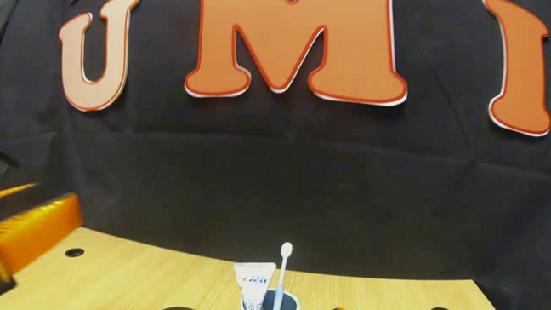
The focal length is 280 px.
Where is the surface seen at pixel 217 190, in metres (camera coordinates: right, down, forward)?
(-0.111, 0.075, 0.507)

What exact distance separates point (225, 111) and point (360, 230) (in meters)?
0.341

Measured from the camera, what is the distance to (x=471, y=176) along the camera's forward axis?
0.391 m

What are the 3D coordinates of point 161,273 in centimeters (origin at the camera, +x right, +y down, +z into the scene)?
(-23.3, 26.7, 46.8)

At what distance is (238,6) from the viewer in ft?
1.285

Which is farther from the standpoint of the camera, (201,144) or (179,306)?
(201,144)

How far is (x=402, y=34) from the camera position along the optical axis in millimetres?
356

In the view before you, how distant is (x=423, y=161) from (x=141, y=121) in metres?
0.527

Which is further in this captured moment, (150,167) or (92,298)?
(150,167)

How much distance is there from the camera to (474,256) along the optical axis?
42.8 centimetres

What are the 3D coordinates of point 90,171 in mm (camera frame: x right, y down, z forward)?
(-455, 29, 564)

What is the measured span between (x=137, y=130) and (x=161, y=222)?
24.1 centimetres

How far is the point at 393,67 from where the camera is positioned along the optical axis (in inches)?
14.59

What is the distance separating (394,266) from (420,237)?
0.304 feet

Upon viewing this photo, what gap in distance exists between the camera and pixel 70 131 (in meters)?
0.544

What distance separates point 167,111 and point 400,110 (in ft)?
1.330

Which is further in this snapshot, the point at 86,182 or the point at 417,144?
the point at 86,182

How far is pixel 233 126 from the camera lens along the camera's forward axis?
0.461m

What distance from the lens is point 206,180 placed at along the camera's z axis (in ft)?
1.657

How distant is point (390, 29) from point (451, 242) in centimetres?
44.7

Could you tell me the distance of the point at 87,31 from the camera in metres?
0.469
